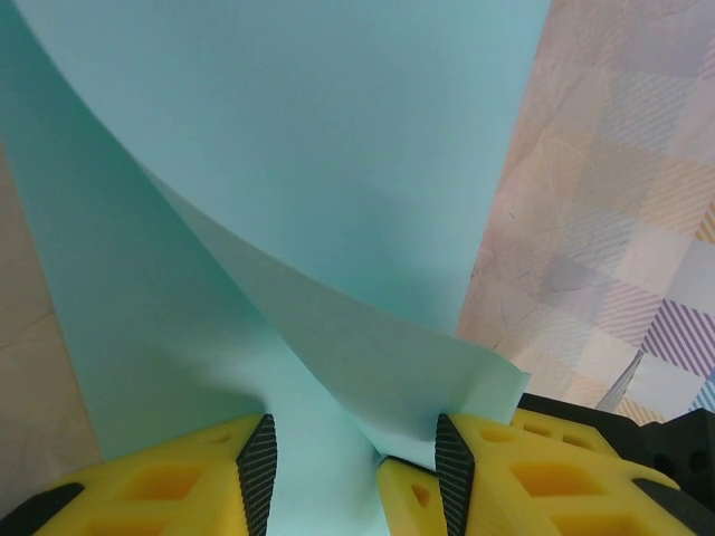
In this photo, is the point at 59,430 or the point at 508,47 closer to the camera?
the point at 59,430

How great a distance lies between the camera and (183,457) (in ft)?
0.228

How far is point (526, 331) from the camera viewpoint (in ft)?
0.641

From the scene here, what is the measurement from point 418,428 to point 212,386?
0.048 m

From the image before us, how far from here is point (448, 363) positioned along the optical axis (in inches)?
3.48

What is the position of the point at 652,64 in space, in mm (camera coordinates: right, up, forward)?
(118, 80, 170)

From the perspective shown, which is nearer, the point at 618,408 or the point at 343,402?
the point at 343,402

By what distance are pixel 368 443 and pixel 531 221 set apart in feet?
0.296

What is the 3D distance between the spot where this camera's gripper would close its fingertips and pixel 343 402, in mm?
7

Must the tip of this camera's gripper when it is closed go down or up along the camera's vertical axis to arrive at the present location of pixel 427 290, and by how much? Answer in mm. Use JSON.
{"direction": "up", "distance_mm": 29}

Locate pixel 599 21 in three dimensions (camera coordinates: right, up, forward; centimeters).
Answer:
(7.1, 7.1, 12.5)

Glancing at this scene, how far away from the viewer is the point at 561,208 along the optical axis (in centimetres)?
16.4

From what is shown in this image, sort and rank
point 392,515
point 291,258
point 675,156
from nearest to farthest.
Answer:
point 291,258
point 392,515
point 675,156

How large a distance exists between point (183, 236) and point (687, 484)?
0.475ft

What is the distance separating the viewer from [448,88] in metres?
0.090

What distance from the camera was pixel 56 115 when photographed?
0.047 meters

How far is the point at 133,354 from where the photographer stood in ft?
0.214

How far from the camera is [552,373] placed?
0.266 meters

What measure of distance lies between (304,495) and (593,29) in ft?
0.504

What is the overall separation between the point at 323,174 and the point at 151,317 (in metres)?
0.036

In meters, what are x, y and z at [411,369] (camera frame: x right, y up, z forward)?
(0.012, -0.020, 0.088)

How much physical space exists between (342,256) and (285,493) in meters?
0.065

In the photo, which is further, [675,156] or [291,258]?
[675,156]

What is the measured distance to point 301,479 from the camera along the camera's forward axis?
11.2 cm

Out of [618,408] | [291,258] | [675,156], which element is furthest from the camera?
[618,408]

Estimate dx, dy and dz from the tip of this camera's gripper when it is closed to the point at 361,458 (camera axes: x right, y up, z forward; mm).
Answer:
(2, -21, 38)

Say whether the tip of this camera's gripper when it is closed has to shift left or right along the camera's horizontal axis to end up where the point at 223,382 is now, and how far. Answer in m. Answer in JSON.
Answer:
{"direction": "left", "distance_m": 0.024}
